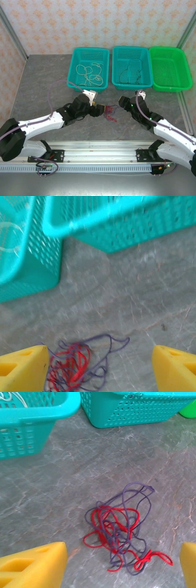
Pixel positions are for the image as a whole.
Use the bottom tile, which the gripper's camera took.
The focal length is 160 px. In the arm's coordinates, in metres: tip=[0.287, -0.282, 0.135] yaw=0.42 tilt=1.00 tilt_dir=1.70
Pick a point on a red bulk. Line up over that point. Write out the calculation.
Red bulk: pixel (110, 525)
Spot straight below the gripper: (83, 563)
Gap right in the picture ~ 0.031 m
Gap up in the picture ~ 0.049 m
Picture right, in the arm's axes = (cos(yaw), sin(yaw)) = (cos(0.42), sin(0.42)) = (0.913, 0.408)
Picture up, in the arm's axes = (-sin(yaw), cos(yaw)) = (-0.408, 0.913)
Move = gap right * picture right + gap up * picture up = 0.031 * (0.913, 0.408) + 0.049 * (-0.408, 0.913) = (0.008, 0.057) m
Target = tip + move = (0.287, -0.282) + (0.008, 0.057) = (0.295, -0.225) m
Length of the move = sqrt(0.008**2 + 0.057**2) = 0.058 m
Lined up already (within 0.02 m)? 0.058 >= 0.02, so no
